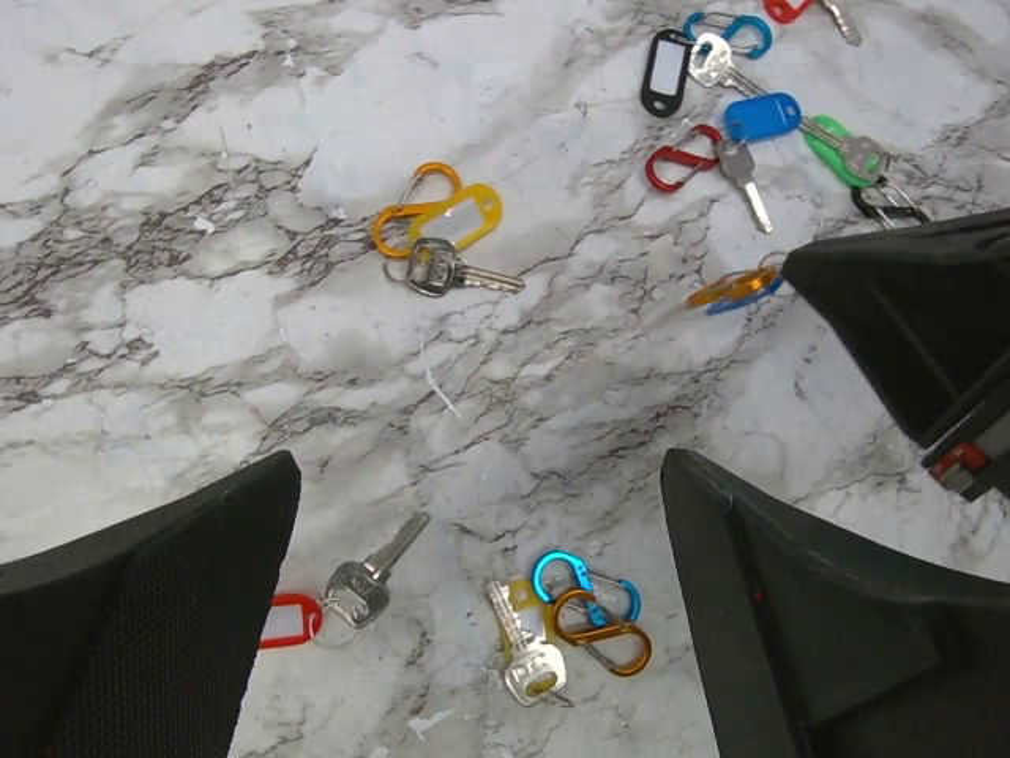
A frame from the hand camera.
From the camera's viewpoint, the closer of the blue-tagged key at (755, 119) and the yellow-tagged key at (467, 217) is the yellow-tagged key.
The span of the blue-tagged key at (755, 119) from edge to edge is 2.3 cm.
From where the picture was taken, the green-tagged key at (826, 150) is about 33.2 cm away.
The estimated depth of the black tag at (665, 82) from the camera is 31.6 cm.
